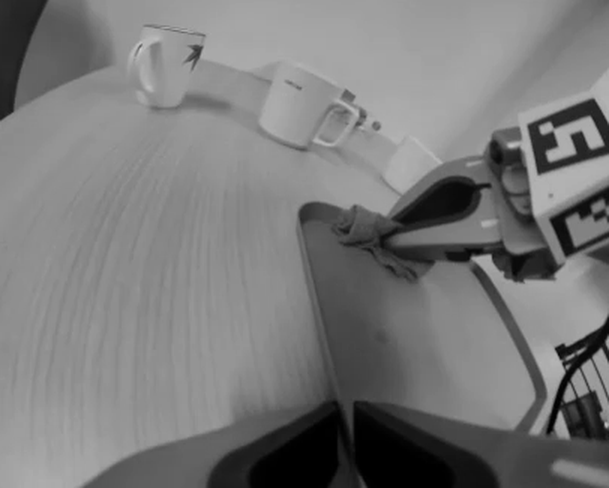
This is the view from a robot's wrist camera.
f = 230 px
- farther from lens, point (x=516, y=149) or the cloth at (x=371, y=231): The cloth at (x=371, y=231)
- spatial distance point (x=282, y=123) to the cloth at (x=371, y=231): 7.7 inches
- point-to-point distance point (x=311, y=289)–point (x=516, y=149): 6.5 inches
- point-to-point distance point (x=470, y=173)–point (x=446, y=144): 39.5 inches
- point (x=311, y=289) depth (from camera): 5.7 inches
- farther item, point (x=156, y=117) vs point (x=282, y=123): Point (x=282, y=123)
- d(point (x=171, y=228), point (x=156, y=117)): 7.4 inches
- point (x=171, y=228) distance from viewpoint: 5.3 inches
